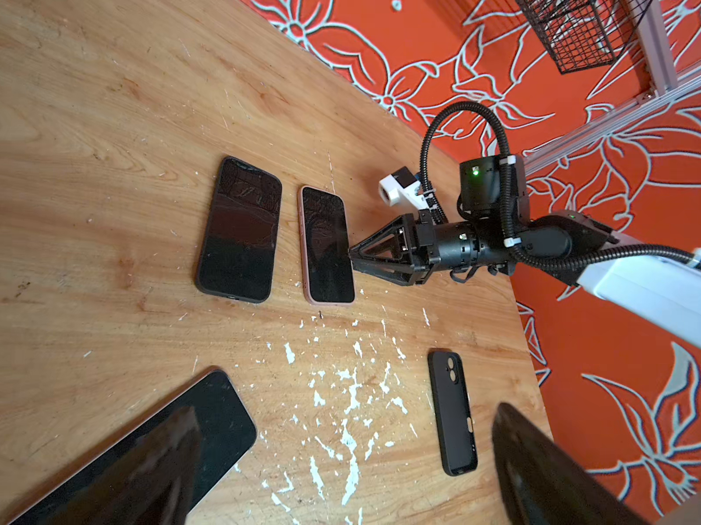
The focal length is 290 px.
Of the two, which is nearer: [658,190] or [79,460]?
[79,460]

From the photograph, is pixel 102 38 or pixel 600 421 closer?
pixel 102 38

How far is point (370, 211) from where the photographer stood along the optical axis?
481 mm

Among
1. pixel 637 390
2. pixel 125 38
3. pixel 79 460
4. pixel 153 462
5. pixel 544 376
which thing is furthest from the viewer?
pixel 544 376

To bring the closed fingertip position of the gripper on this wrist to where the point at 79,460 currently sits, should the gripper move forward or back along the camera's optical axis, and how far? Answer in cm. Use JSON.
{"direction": "forward", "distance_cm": 9.8}

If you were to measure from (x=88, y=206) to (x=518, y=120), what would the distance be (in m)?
0.847

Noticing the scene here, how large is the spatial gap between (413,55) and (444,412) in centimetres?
59.2

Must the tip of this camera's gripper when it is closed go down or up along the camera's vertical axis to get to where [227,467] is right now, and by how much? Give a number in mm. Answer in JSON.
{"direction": "down", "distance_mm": 108}

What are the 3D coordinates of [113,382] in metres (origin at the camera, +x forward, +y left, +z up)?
(0.215, 0.177, -0.083)

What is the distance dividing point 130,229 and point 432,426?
1.389 feet

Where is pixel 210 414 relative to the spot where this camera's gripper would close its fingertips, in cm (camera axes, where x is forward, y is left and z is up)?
(14.8, 11.2, -7.0)

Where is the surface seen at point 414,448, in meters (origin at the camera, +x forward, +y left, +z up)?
(0.385, -0.080, -0.220)

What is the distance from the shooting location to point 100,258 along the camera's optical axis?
231mm

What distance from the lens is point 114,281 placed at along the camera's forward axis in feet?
0.765

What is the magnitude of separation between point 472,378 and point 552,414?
1.217 ft

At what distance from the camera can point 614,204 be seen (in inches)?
27.61

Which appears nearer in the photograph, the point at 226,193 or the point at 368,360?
the point at 226,193

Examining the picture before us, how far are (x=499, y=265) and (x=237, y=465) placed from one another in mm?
351

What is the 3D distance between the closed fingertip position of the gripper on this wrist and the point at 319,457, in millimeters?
248

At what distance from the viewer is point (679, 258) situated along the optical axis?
0.279m

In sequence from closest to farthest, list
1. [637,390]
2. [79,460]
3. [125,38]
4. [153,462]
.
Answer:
[153,462]
[79,460]
[125,38]
[637,390]

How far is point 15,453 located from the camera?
177 millimetres

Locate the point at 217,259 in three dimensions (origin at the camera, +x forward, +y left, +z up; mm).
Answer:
(283, 130, 3)

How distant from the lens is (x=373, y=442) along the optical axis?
349mm

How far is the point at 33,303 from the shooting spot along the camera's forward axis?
0.199 meters

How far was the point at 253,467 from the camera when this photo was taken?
0.261 meters

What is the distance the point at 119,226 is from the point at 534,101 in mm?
819
